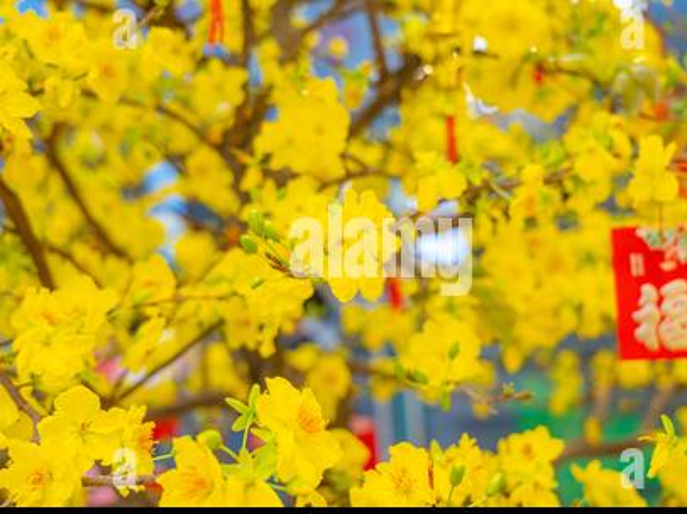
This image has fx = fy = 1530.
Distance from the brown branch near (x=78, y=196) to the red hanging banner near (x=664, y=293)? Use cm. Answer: approximately 46.4 centimeters
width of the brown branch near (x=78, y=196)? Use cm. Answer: approximately 0.7 centimeters
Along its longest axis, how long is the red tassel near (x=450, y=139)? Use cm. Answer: approximately 2.8 centimeters
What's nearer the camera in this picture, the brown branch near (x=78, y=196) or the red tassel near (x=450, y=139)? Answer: the red tassel
